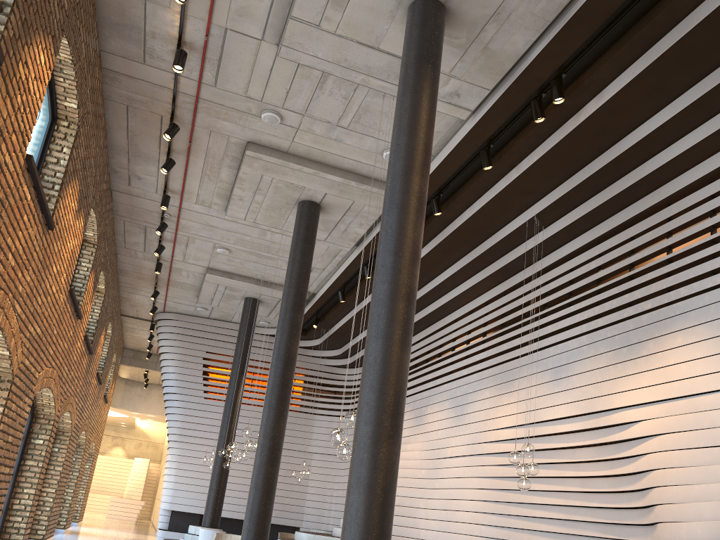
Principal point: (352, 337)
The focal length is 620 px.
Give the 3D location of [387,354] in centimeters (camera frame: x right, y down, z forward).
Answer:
(27, 13, 483)

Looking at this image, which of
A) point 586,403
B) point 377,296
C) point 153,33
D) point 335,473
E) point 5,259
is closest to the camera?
point 377,296

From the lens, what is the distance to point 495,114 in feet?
23.7

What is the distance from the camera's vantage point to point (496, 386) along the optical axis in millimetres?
9901

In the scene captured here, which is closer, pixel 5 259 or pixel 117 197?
pixel 5 259

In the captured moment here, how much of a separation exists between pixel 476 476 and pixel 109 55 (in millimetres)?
7869

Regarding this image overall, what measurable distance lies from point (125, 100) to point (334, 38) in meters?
3.30

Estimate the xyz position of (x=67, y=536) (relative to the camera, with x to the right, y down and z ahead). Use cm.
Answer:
(-688, 483, 1497)

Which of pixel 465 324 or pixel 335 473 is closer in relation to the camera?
pixel 465 324

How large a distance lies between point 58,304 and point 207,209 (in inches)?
138

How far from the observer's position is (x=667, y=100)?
6.39 meters

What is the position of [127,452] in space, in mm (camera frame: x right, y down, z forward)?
(-12864, 6592, 35414)

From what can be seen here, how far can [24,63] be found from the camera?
4825mm

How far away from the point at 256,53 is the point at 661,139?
15.0 feet

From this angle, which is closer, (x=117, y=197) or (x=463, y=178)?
(x=463, y=178)

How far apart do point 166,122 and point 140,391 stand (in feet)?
72.6

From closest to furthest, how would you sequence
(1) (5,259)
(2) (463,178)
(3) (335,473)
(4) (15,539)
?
(1) (5,259)
(2) (463,178)
(4) (15,539)
(3) (335,473)

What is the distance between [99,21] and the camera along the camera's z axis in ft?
22.5

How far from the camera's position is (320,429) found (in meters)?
17.1

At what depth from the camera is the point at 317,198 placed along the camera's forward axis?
9.78 m

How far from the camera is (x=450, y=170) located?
845 centimetres

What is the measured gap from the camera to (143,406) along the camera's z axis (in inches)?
1125

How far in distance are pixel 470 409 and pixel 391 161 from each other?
610 cm
